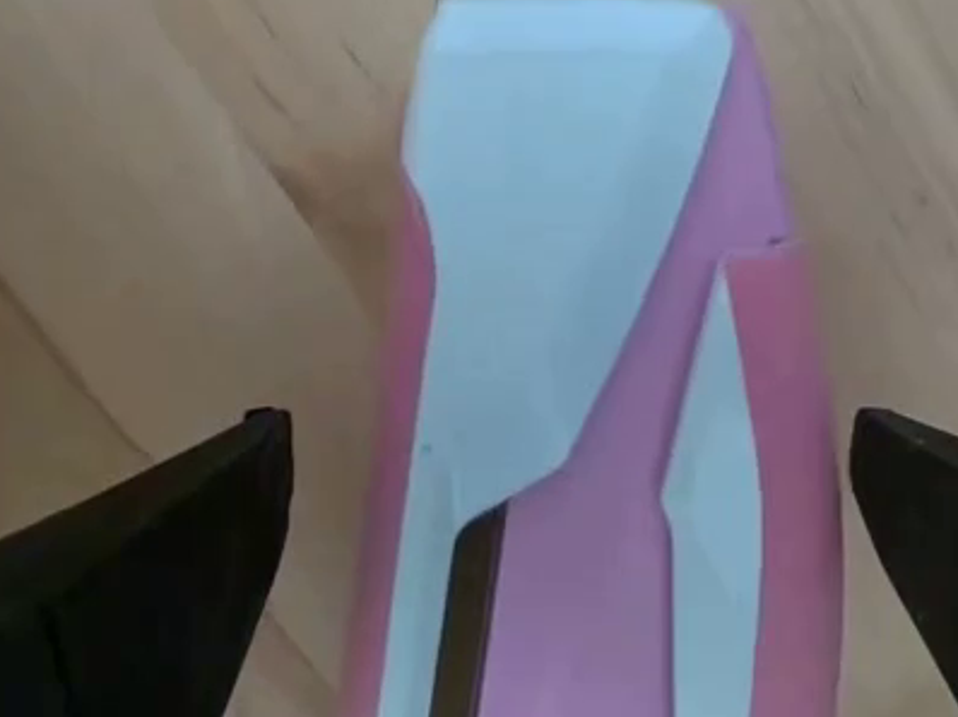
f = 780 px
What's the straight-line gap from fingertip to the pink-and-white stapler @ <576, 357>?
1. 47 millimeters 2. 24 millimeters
2
